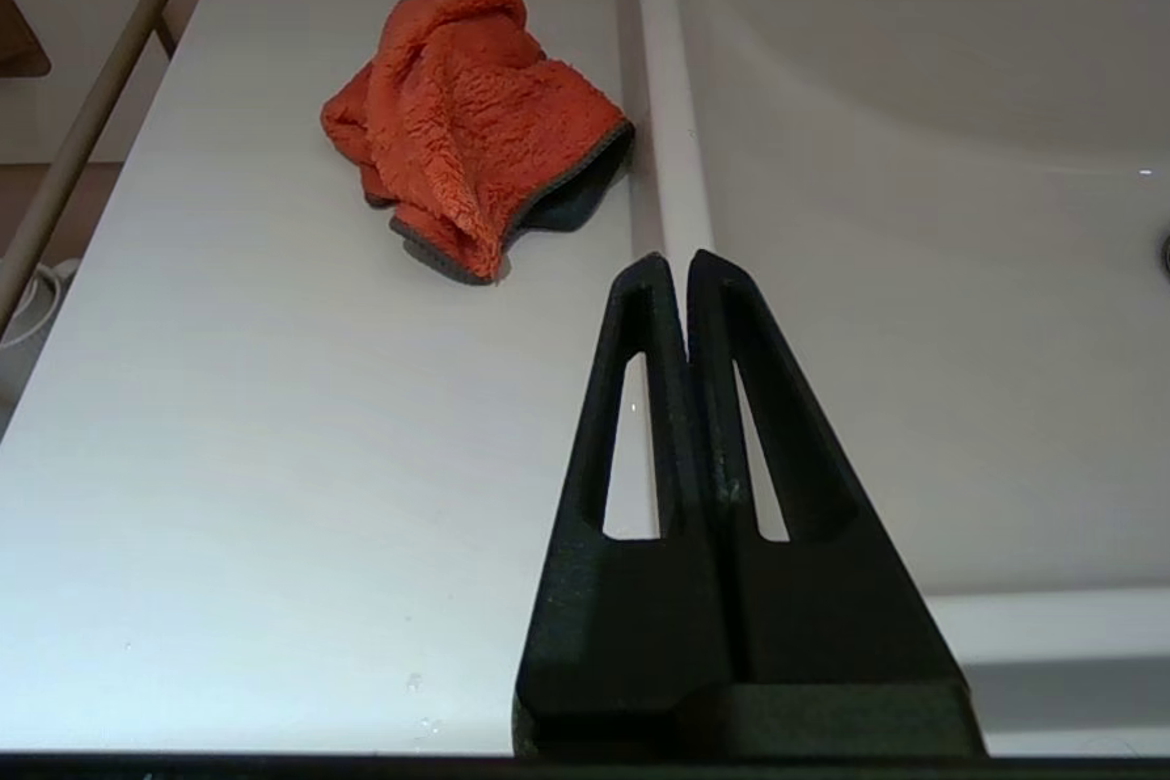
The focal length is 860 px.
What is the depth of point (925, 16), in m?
0.43
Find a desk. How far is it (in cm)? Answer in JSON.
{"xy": [287, 425], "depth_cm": 29.4}
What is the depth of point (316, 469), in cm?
28.3
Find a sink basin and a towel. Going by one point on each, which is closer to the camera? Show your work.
Sink basin: at (1008, 97), depth ≈ 45.3 cm
Towel: at (471, 126), depth ≈ 32.2 cm
Depths: 32.2 < 45.3
Closer: towel
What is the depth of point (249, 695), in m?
0.24
